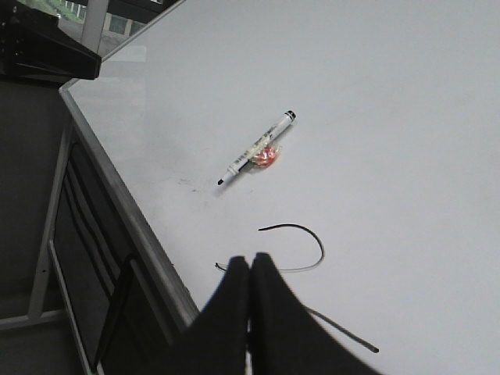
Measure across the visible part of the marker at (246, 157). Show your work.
True size ≈ 13.5 cm
Edges: (218, 184), (293, 113)
Size in pixels = √((293 - 218)² + (184 - 113)²) = 103 px
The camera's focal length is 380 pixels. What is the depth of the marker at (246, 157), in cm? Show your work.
Depth = focal length · true size / size in pixels = 380 · 13.5 / 103 = 49.8 cm
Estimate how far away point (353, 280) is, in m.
0.365
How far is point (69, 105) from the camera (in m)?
0.757
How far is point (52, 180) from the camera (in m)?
1.032
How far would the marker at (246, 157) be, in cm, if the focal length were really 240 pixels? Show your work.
Depth = focal length · true size / size in pixels = 240 · 13.5 / 103 = 31.5 cm
